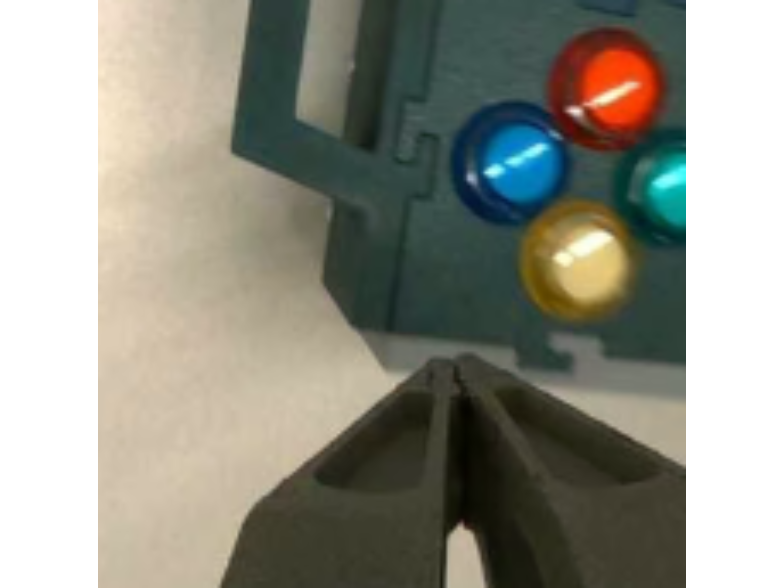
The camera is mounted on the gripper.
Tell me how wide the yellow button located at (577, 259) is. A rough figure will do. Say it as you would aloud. Three centimetres
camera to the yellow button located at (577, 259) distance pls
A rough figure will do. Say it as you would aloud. Twenty-four centimetres
